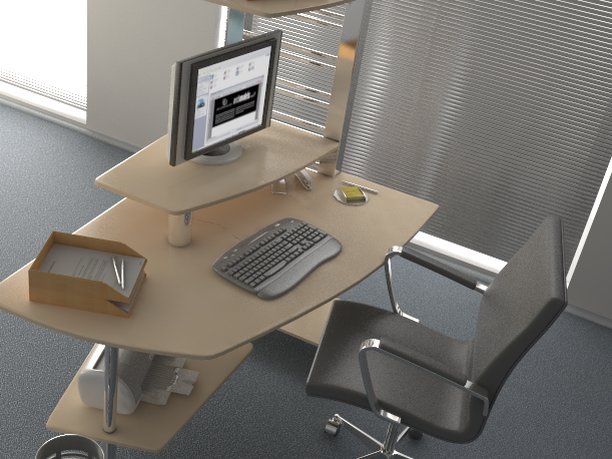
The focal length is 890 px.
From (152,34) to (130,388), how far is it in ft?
7.89

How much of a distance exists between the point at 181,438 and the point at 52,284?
94 centimetres

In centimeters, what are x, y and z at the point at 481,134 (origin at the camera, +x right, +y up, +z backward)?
(80, 43, -421)

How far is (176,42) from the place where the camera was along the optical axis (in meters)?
4.63

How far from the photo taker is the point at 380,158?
4.49 metres

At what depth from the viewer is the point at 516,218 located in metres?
4.31

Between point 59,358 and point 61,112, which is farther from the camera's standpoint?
point 61,112

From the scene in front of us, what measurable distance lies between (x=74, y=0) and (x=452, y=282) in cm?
255

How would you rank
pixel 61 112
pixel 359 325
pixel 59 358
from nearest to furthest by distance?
pixel 359 325
pixel 59 358
pixel 61 112

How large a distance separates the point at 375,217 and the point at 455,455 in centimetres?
94

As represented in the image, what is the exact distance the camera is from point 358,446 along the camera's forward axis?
10.9 ft

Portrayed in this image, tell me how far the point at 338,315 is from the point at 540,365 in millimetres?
1247

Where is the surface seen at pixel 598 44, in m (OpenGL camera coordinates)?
(1.20, 0.76, -3.82)

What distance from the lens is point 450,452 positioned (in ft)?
11.1

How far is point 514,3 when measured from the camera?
3.90 meters

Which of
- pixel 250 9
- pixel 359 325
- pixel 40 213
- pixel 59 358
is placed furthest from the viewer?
pixel 40 213

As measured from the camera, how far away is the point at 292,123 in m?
4.62

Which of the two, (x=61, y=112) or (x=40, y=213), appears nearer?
(x=40, y=213)

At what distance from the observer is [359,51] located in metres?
3.30

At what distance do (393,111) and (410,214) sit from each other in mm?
1099

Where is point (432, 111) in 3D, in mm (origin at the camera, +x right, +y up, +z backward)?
(588, 551, -4265)

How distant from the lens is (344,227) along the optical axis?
3229 millimetres

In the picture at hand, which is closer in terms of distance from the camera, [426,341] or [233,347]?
[233,347]
